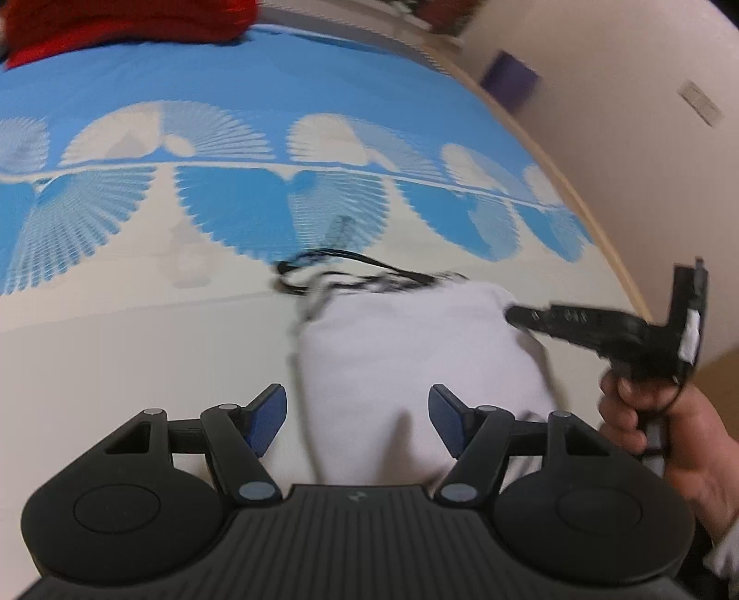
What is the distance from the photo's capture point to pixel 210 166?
0.347 meters

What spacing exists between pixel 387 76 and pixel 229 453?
0.937m

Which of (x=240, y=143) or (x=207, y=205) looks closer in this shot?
(x=207, y=205)

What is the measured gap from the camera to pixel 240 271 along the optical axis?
0.299 meters

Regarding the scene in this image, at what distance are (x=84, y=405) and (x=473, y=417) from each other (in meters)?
0.250

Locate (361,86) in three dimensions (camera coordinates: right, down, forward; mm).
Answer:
(-2, -484, 643)

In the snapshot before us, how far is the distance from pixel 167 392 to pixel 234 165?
274mm

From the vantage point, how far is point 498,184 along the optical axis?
0.650 m

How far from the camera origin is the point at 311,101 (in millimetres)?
517

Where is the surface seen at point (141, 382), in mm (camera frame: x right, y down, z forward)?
(-162, 56, 209)

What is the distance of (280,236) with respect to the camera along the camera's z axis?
1.115 feet

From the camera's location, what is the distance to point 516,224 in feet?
1.925

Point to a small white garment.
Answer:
(415,355)

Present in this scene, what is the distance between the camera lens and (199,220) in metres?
0.305

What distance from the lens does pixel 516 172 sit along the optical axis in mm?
748

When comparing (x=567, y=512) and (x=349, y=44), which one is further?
(x=349, y=44)

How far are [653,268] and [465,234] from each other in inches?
37.11

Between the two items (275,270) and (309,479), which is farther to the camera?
(275,270)
